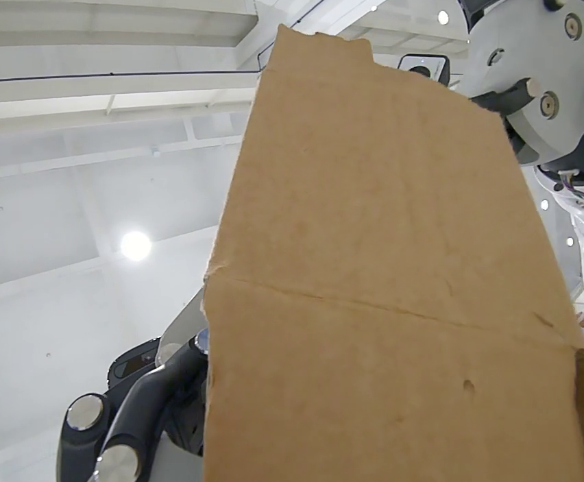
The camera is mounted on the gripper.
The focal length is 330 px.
How much farther than pixel (435,321) is pixel (186,179) from the camera in m? Reply in plain English.
=> The additional distance from the camera to pixel (186,179), beyond pixel (435,321), is 2.91 m.
the depth at the carton near (384,304) in m? Reply in plain English.
=> The photo places the carton near (384,304) at a depth of 0.07 m.
Based on this photo, what's the distance between pixel (16,376) and the carton near (384,304) in m? Reply in plain English.
=> In the real scene, pixel (16,376) and the carton near (384,304) are separated by 3.55 m, point to point.
